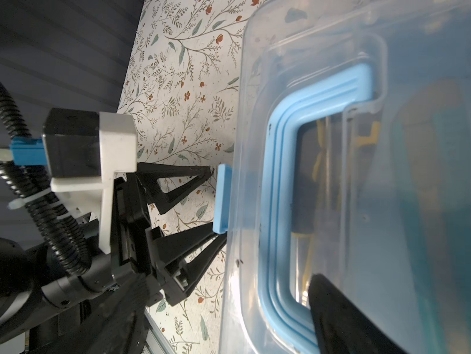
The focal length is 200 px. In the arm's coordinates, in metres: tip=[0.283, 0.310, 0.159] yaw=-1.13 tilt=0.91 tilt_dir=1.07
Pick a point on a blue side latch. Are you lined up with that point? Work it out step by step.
Blue side latch: pixel (222, 199)
Spot straight below the gripper: (255, 273)
Error right in the image ≈ -0.036 m
Error up in the image ≈ 0.043 m
Image right, in the arm's axes = (cos(yaw), sin(yaw)) = (cos(-1.13), sin(-1.13)) = (0.427, -0.904)
Image up, in the arm's axes = (-sin(yaw), cos(yaw)) = (0.904, 0.427)
Move = error right · image right + error up · image up = -0.036 · (0.427, -0.904) + 0.043 · (0.904, 0.427) = (0.024, 0.051) m
Goal = tip + move = (0.283, 0.310) + (0.024, 0.051) = (0.307, 0.361) m
Distance to move = √(0.024² + 0.051²) = 0.056 m
Lined up (within 0.02 m)? 0.056 ≥ 0.02, so no
